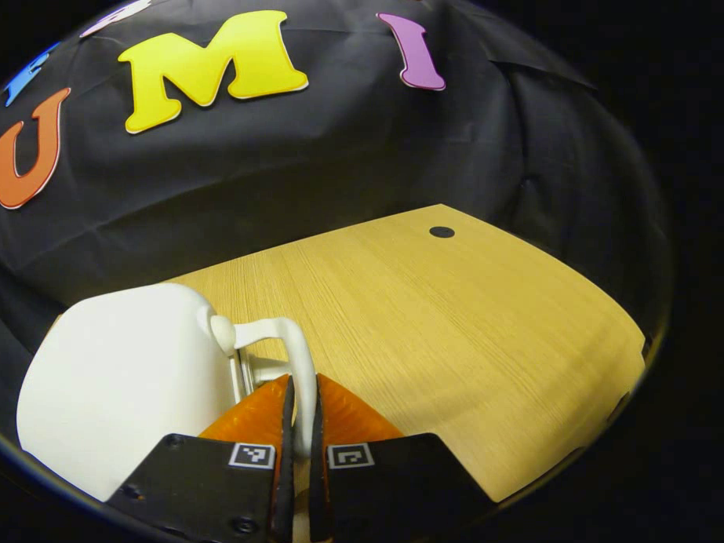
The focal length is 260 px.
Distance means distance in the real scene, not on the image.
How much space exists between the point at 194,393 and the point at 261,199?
40.9 cm

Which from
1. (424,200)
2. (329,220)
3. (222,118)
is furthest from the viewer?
(424,200)

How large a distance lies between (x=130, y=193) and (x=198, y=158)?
5.92 inches

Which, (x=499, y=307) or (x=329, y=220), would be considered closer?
(x=499, y=307)

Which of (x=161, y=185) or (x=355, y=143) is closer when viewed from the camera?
(x=161, y=185)

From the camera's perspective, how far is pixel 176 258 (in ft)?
1.28

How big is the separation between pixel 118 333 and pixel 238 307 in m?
0.24

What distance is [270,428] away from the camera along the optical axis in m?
0.07

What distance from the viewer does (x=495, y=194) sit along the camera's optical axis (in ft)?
2.37

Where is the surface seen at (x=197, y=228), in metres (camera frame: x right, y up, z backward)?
(-0.303, 0.094, -0.384)

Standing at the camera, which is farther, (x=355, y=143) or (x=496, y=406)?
(x=355, y=143)

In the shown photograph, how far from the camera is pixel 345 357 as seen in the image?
26.1 cm

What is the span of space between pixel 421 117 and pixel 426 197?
0.759 ft

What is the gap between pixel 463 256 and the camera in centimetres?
43.4

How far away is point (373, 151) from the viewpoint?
1.529 ft

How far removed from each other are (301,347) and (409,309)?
0.22m

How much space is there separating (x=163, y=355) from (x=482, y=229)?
59.9 cm

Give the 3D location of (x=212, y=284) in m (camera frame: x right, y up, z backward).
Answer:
(-0.264, -0.027, -0.387)

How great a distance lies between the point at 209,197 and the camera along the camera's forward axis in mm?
365

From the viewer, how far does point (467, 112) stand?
0.50 meters

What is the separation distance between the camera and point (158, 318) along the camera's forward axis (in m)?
0.12

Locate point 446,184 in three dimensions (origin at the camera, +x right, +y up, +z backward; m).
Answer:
(0.237, 0.257, -0.605)

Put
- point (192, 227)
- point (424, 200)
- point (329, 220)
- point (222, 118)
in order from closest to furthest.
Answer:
1. point (222, 118)
2. point (192, 227)
3. point (329, 220)
4. point (424, 200)
